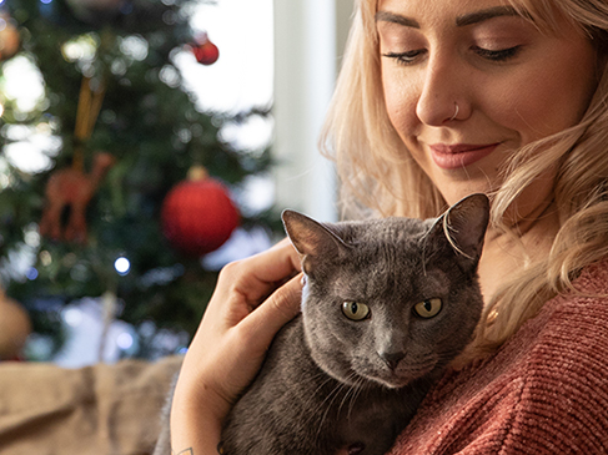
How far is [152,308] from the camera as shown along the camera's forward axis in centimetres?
259

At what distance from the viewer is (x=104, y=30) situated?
2.43 meters

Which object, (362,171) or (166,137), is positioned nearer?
(362,171)

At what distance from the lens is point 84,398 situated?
5.56ft

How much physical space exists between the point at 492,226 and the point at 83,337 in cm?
246

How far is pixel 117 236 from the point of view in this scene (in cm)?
251

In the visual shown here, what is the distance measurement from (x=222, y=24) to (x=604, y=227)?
270cm

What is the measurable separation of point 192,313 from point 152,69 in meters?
0.72

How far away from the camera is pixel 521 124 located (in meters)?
0.96

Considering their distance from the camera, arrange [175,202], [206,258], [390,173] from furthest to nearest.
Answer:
[206,258], [175,202], [390,173]

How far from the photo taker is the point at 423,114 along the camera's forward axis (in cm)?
96

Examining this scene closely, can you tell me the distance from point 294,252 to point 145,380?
2.57 feet

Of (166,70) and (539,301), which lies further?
(166,70)

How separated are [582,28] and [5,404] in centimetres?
122

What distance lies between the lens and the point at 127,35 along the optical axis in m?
2.50

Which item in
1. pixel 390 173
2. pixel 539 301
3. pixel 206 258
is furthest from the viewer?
pixel 206 258

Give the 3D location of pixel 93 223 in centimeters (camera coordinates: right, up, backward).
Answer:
(-59, 1, -246)

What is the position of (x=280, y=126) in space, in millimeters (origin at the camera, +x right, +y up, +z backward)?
(-96, 398, -3565)

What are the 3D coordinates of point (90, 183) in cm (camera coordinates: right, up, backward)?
(-57, 12, -238)

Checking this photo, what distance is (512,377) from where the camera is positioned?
0.80m

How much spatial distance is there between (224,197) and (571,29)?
62.1 inches

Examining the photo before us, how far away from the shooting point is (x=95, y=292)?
2.52 m

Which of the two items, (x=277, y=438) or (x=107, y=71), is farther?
(x=107, y=71)
